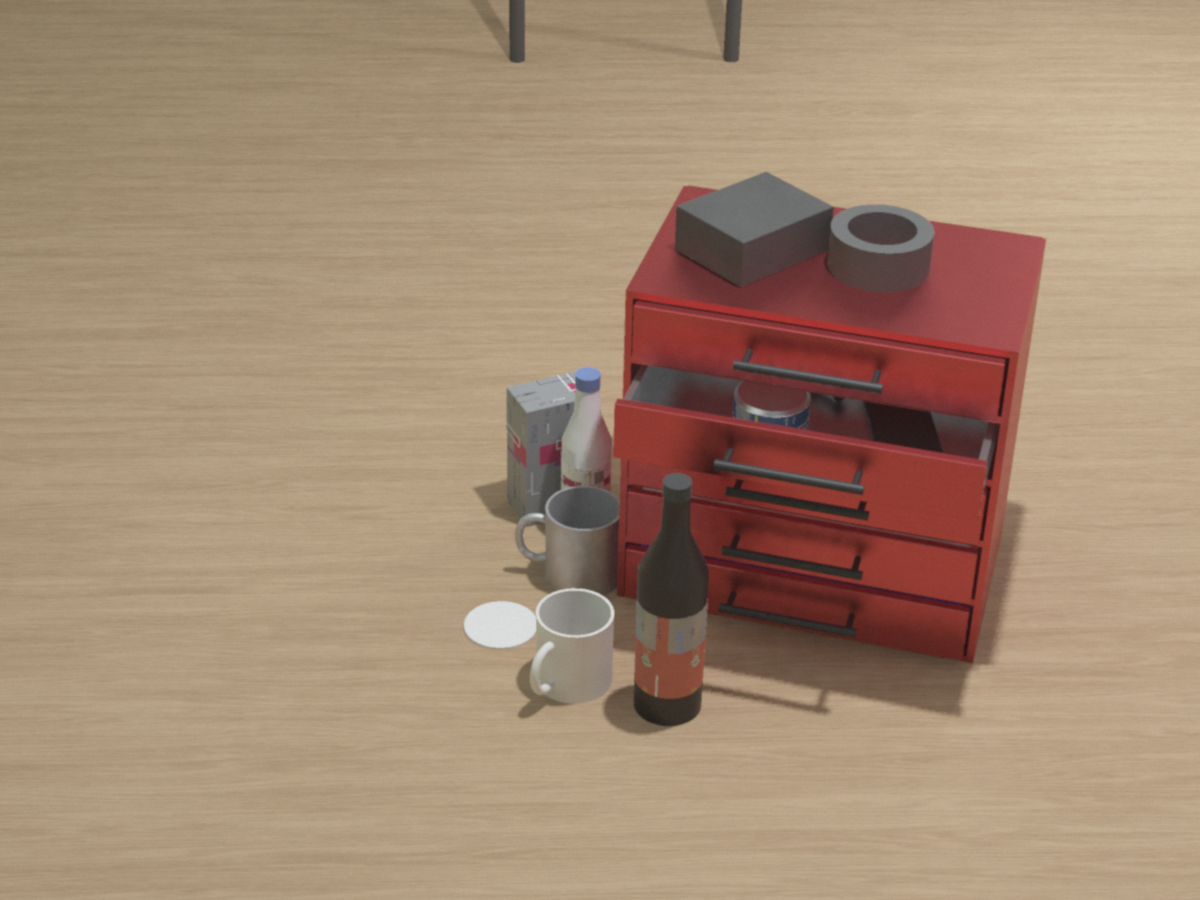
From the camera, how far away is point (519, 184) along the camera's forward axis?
11.283 feet

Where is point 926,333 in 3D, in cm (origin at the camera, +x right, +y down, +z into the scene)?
(34.2, -12.2, 226.9)

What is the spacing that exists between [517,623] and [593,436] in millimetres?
240

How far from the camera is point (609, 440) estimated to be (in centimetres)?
258.3

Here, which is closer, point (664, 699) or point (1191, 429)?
point (664, 699)

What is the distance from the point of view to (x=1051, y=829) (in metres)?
2.253

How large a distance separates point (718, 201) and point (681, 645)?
49.0 cm

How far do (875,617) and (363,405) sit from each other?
0.805 metres

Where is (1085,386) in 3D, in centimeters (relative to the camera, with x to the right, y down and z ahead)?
(66.5, -8.7, 297.1)

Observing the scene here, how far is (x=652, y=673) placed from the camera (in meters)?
2.340

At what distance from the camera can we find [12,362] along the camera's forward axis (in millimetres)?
2972

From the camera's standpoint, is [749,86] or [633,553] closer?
[633,553]

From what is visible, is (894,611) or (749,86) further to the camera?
(749,86)

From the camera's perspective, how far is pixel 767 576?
8.116 feet

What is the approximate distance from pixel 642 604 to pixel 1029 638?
50.2 cm

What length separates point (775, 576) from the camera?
8.111 feet

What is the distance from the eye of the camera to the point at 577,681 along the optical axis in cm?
238.7
